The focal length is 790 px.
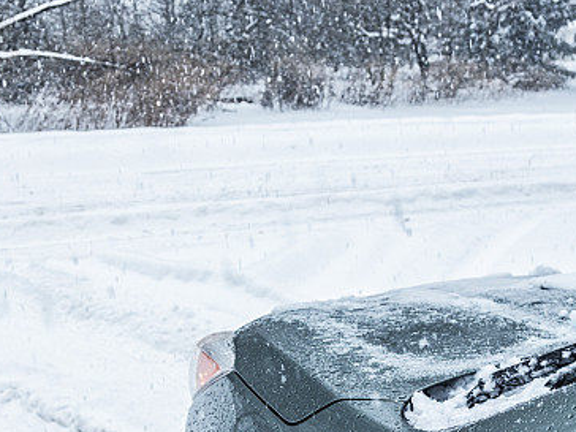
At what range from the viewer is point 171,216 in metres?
7.68

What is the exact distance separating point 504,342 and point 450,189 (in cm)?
638

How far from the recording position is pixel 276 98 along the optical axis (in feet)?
72.0

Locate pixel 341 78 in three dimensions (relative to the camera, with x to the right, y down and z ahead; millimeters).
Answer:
(1541, -3920, 22639)

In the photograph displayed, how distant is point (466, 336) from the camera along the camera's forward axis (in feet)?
7.32

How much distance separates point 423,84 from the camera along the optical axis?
74.3 feet

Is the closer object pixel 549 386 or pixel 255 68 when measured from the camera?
pixel 549 386

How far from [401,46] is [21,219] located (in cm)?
2277

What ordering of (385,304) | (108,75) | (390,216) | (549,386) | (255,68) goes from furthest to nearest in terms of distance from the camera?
(255,68) > (108,75) > (390,216) > (385,304) > (549,386)

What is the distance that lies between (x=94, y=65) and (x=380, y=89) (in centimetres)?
769

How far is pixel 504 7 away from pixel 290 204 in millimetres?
22558

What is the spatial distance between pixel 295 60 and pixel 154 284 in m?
16.9

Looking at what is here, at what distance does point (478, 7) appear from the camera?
28.3m

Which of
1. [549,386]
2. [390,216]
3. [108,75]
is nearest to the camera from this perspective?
[549,386]

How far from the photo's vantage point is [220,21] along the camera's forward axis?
3642 centimetres

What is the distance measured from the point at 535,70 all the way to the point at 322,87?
982 cm

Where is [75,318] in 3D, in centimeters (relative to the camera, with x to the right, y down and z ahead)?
(-142, 69, 537)

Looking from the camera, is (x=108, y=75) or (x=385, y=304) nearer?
(x=385, y=304)

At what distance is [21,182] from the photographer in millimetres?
9129

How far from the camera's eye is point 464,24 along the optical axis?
28833mm

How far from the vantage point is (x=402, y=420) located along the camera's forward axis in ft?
5.37

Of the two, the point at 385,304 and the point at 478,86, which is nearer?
the point at 385,304

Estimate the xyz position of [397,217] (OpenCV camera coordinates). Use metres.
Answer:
(1.06, 0.02, 7.53)
